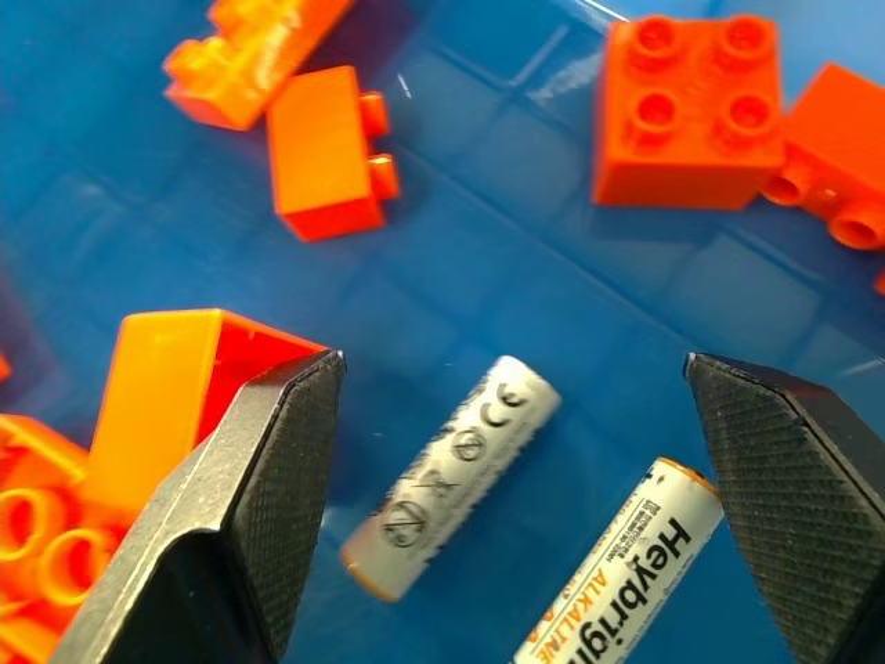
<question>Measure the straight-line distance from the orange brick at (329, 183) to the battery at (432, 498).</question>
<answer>6.8cm</answer>
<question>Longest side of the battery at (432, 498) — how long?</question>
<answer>5.0cm</answer>
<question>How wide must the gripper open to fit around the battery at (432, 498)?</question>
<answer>1.4cm</answer>
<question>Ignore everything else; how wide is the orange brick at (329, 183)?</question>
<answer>2.2cm</answer>
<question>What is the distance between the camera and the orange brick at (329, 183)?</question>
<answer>11.6cm</answer>
